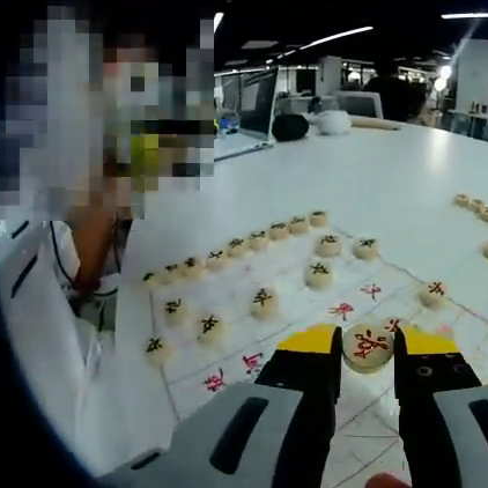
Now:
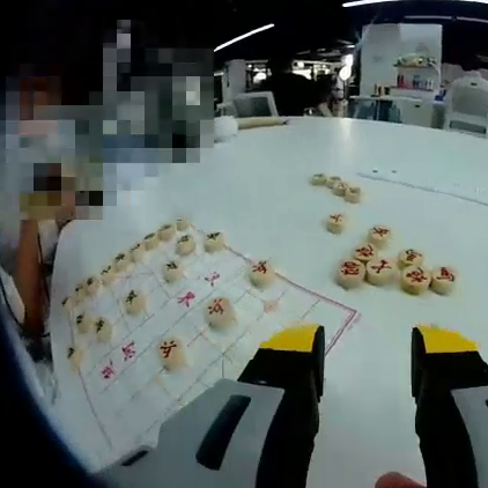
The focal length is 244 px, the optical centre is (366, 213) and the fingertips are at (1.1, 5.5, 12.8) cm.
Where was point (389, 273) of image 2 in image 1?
out of view
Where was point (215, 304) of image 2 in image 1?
[393, 325]
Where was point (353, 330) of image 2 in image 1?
out of view
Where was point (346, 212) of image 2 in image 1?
out of view
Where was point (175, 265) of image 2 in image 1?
[324, 269]
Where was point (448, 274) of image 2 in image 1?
out of view
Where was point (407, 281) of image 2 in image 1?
out of view
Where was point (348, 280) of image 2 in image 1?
out of view
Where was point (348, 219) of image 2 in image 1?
out of view
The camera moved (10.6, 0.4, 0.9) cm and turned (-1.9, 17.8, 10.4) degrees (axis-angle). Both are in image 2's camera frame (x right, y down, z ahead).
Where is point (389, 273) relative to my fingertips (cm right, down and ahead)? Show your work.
Match in image 1: out of view, so can't triangulate
Estimated depth ≈ 20.9 cm
Right of the camera ≈ 1.9 cm
Down from the camera ≈ 5.3 cm
Offset = (right, down, depth) - fingertips = (1.9, 5.3, 20.9) - (1.1, 5.5, 12.8) = (0.8, -0.2, 8.1) cm
Between the fingers? no
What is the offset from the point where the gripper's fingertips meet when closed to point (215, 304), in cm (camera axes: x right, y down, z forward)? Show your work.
Match in image 1: (393, 325)
Lens distortion: too large to triangulate
Estimated depth ≈ 16.3 cm
Right of the camera ≈ -12.5 cm
Down from the camera ≈ 7.5 cm
Offset = (right, down, depth) - fingertips = (-12.5, 7.5, 16.3) - (1.1, 5.5, 12.8) = (-13.6, 2.0, 3.5) cm
Between the fingers? no
